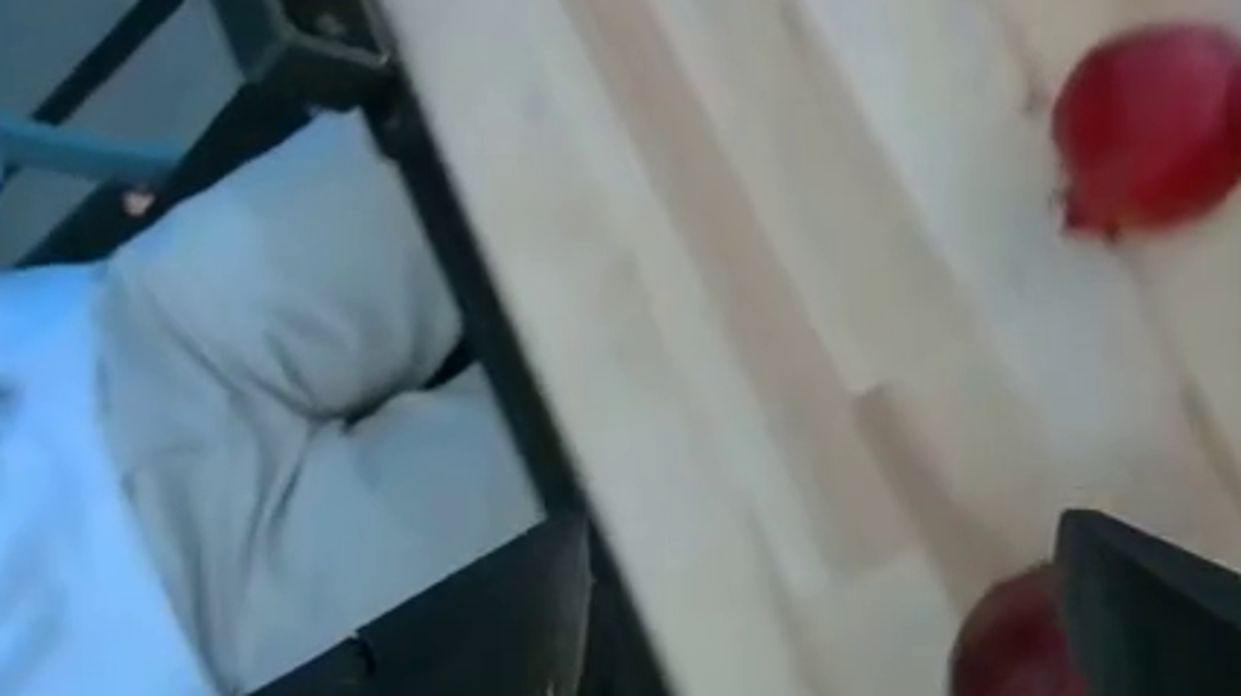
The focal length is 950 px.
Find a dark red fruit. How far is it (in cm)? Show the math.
Location: (1157, 115)
Endpoints: (1144, 26), (1174, 222)
Apparent size = sqrt((1174 - 1144)^2 + (222 - 26)^2) = 198 px
Physical size: about 4.5 cm
Depth = focal length * physical size / apparent size = 950 * 4.5 / 198 = 21.6 cm
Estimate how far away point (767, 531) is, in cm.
29.7
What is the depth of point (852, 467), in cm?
28.5
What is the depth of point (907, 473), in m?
0.278
